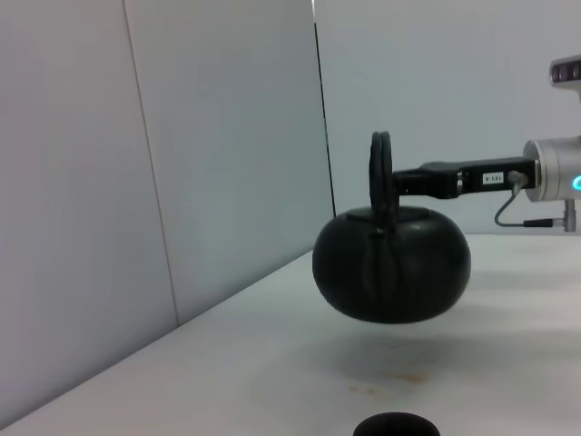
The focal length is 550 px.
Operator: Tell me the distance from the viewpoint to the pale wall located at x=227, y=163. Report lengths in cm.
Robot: 72 cm
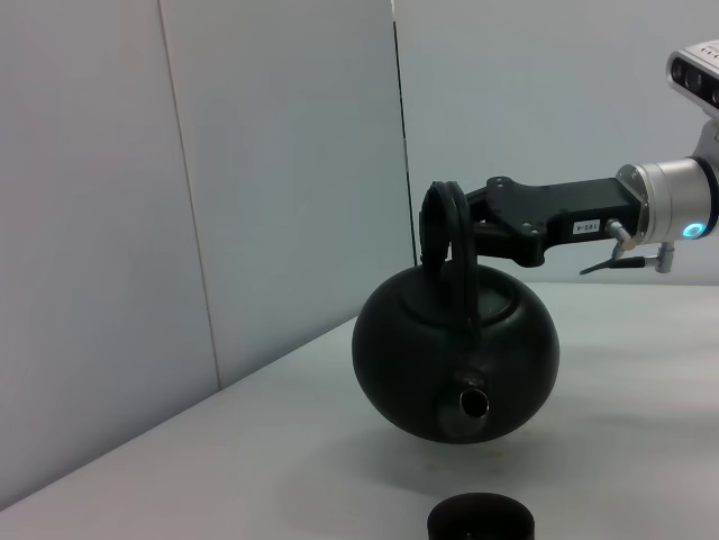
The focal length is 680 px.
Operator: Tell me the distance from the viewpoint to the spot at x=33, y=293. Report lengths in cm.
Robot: 50 cm
